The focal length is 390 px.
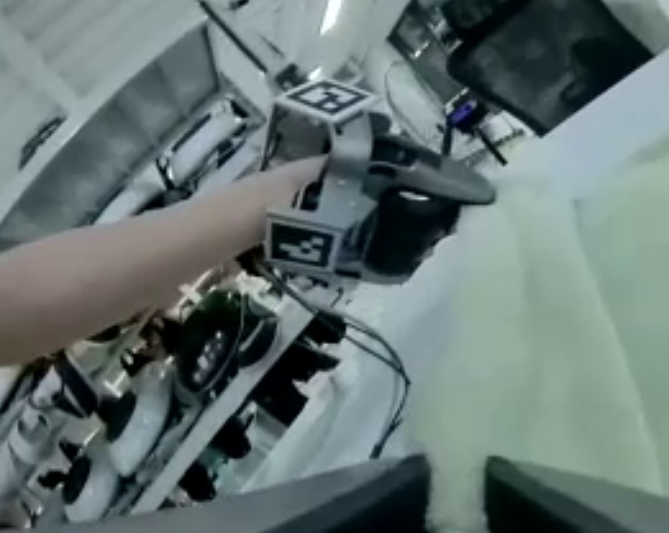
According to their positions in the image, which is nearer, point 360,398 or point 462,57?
point 360,398

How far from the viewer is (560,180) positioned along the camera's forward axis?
352 millimetres

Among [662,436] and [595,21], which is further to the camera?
[595,21]

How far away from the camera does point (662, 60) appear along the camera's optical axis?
13.24 inches

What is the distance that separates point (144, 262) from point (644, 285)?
32.0 cm

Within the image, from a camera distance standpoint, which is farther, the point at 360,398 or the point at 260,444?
the point at 260,444

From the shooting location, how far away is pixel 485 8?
95.1cm

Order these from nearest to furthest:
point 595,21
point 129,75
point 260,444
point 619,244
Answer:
point 619,244 → point 595,21 → point 129,75 → point 260,444

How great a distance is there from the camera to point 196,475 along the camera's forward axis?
1615mm

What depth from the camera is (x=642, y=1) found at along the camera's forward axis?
1944 mm

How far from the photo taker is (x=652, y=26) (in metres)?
2.00

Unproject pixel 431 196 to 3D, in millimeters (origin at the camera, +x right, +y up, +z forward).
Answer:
(74, 56, 294)

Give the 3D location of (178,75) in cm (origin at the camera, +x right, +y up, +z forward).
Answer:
(-55.0, 63.0, 127.0)

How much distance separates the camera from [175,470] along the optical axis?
107.6cm

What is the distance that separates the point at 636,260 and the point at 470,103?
1.63m

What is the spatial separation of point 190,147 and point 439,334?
1.04 meters

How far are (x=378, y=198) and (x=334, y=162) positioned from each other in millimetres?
51

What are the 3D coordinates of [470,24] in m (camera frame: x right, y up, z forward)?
(0.350, 0.706, 0.963)

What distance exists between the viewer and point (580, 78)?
0.85 metres

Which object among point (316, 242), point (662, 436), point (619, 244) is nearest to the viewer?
point (662, 436)

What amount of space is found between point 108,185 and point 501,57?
1.47 metres

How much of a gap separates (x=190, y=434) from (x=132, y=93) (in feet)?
3.31

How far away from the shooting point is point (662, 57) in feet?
1.12
